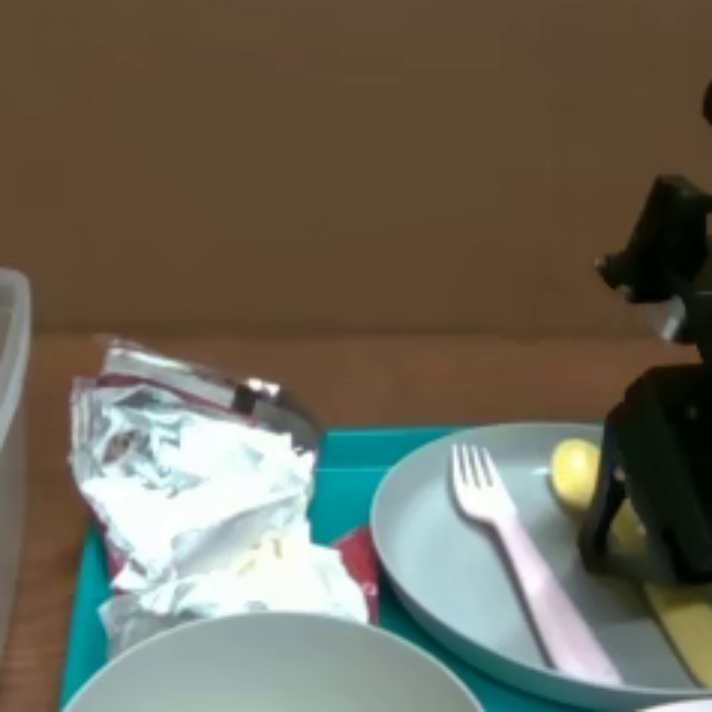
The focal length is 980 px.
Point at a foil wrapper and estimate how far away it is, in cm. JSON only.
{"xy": [196, 443], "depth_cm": 38.8}
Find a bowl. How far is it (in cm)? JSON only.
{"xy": [283, 668], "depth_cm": 30.3}
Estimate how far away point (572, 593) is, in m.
0.39
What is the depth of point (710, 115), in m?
0.28
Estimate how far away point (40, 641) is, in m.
0.36
